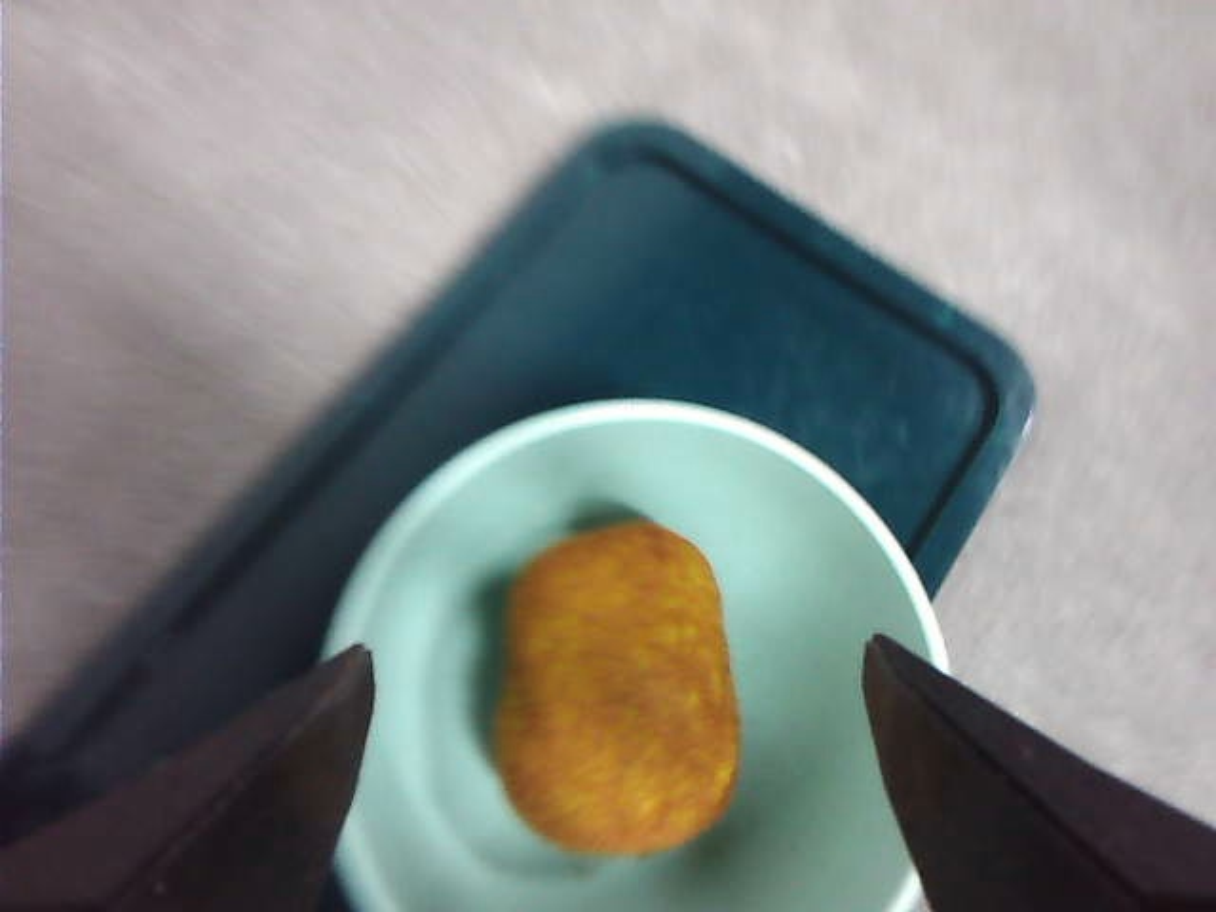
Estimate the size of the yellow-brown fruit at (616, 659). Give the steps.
Actual size ≈ 7.0 cm
Edges: (616, 523), (616, 855)
Size in pixels = 855 − 523 = 332 px
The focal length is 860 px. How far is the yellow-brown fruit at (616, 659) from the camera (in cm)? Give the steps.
Distance from the camera = focal length × actual size / size in pixels = 860 × 7.0 / 332 = 18.1 cm
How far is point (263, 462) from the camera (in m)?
0.24
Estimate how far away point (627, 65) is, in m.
0.29
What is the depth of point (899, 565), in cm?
18.6
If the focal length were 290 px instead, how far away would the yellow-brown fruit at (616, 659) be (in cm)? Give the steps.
Distance from the camera = focal length × actual size / size in pixels = 290 × 7.0 / 332 = 6.1 cm
